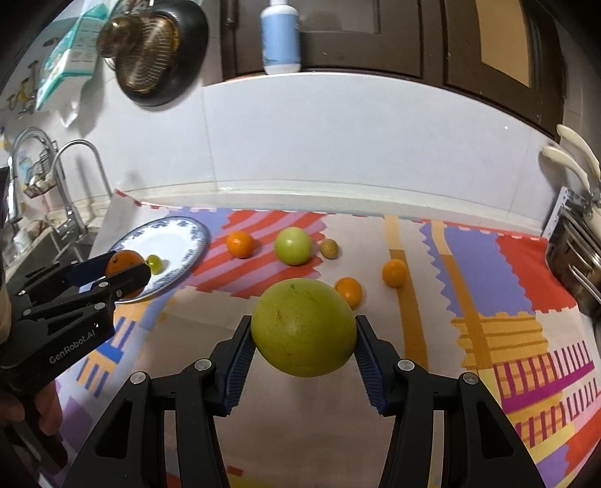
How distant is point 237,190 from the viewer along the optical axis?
406mm

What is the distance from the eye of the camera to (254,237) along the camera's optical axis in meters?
0.362

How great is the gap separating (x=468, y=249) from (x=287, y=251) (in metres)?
0.300

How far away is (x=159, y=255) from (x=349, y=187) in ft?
1.101

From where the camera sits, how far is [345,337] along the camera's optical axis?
9.4 cm

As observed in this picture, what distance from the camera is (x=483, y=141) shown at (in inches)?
10.26

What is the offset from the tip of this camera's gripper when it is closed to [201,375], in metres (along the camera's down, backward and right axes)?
(0.004, 0.062, -0.036)

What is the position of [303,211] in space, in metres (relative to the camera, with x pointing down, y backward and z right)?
(-0.081, -0.395, -0.001)

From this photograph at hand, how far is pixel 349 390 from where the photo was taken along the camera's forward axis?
17.9 cm

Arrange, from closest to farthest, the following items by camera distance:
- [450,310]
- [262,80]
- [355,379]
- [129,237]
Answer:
1. [355,379]
2. [450,310]
3. [262,80]
4. [129,237]

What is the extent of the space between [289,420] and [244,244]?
0.731 feet

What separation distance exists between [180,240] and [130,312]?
0.509ft

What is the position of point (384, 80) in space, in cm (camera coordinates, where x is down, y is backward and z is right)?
(-25.7, -24.6, 11.6)

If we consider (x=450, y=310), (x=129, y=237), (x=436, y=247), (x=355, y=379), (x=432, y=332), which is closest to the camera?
(x=355, y=379)

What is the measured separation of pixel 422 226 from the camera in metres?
0.361

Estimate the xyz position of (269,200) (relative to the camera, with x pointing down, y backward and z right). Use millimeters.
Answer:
(-103, -397, -60)

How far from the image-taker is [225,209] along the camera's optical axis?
1.359 ft

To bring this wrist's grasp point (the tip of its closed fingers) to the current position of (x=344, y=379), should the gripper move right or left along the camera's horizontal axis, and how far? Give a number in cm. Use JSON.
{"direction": "right", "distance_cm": 3.6}

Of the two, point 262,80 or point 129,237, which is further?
point 129,237

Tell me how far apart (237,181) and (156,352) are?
315mm

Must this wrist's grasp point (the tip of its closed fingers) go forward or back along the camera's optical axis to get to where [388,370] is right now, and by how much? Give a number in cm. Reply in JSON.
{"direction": "back", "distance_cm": 5.8}

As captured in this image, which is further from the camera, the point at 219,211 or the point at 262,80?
the point at 219,211

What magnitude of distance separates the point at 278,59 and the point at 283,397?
431mm

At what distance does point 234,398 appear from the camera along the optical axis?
0.228 ft

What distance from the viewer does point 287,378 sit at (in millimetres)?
191

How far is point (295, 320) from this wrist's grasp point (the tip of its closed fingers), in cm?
3.9

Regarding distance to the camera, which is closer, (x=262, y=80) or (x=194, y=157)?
(x=262, y=80)
